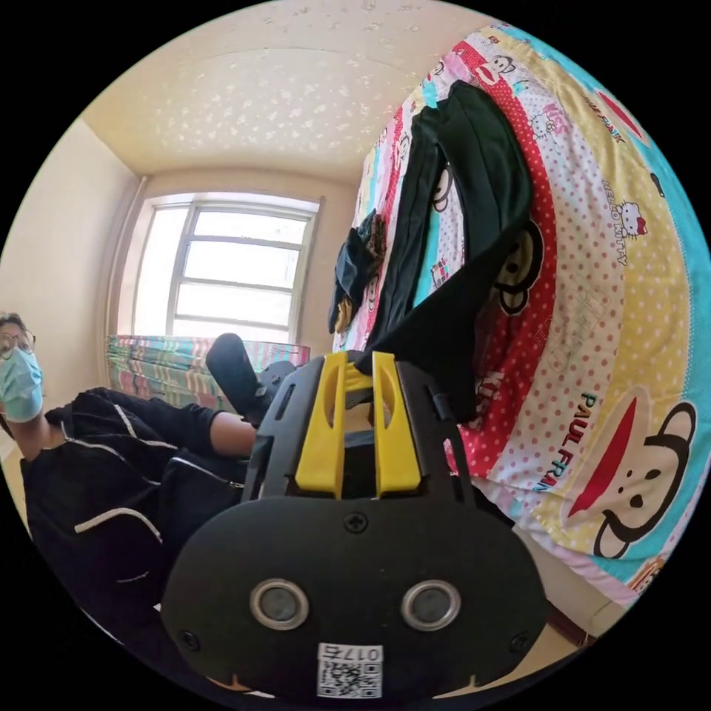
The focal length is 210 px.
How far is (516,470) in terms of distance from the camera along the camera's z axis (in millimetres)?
189

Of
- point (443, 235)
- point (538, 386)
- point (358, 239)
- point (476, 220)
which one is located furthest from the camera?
point (358, 239)

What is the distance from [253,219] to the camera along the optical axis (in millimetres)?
1458

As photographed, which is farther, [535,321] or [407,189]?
[407,189]

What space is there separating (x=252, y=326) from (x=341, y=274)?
1.176m

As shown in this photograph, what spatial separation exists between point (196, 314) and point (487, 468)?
208.6 centimetres

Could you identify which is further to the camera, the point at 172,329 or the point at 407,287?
the point at 172,329

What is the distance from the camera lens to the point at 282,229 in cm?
155.0

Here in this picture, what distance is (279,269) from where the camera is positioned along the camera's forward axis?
5.265 ft

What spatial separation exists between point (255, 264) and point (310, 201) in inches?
27.43

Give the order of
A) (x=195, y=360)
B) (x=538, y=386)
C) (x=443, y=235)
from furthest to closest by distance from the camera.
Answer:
(x=195, y=360), (x=443, y=235), (x=538, y=386)

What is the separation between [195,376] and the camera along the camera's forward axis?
1.270 meters

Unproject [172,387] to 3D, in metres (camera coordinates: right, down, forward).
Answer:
(-1.474, 0.195, 1.278)

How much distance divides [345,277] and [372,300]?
0.144 metres

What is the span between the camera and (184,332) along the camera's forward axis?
1.468 m

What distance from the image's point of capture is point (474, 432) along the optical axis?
26.2cm

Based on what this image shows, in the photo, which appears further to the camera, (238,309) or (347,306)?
(238,309)

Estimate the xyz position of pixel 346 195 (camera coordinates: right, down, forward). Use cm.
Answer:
(-7.3, -139.7, 139.3)

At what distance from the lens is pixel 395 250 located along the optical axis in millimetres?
574

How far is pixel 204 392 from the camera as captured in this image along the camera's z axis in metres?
1.309

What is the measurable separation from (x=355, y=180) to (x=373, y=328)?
4.998 ft

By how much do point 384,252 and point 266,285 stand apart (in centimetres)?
127.4

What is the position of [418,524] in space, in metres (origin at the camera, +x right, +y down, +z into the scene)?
(0.016, 0.042, 0.043)
